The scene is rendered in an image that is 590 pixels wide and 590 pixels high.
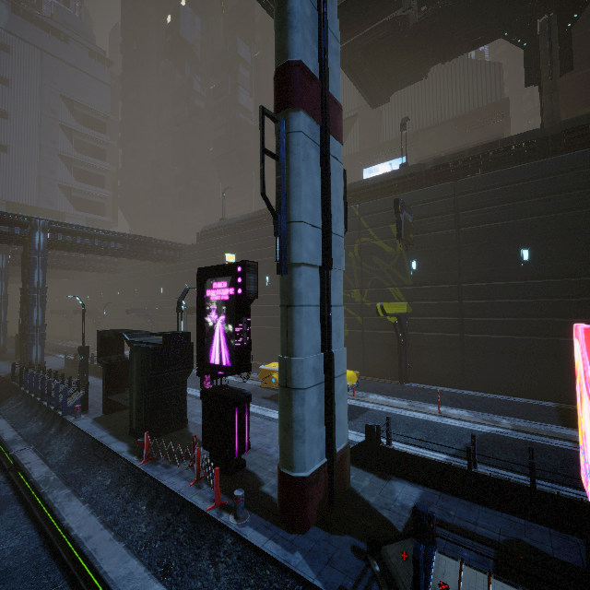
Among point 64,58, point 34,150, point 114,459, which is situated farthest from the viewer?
point 64,58

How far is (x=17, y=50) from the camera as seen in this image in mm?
53312

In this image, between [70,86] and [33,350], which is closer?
[33,350]

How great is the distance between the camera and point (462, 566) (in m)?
4.52

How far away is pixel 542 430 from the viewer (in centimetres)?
1098

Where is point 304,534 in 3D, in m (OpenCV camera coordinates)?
(0.20, 5.00, 6.16)

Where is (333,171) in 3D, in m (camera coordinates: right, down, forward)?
(0.98, -3.19, 7.58)

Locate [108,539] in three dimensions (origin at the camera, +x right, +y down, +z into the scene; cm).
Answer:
(-415, 544, 655)

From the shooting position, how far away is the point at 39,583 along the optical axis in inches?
249

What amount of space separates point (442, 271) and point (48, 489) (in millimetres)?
19441

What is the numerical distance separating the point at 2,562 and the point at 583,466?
15.4 m

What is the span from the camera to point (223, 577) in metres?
5.87

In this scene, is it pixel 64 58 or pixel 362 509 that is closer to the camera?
pixel 362 509

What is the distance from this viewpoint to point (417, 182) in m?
18.8

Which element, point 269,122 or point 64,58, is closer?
point 269,122

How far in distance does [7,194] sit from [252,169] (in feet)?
143

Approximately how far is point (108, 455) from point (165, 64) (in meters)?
84.6

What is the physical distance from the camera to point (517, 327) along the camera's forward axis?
1508cm

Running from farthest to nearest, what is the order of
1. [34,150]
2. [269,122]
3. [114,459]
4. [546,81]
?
[34,150] > [269,122] > [546,81] > [114,459]

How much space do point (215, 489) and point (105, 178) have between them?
7878 cm

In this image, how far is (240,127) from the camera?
46219 millimetres

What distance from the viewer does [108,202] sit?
67.1 metres

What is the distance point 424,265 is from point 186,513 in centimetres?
1678
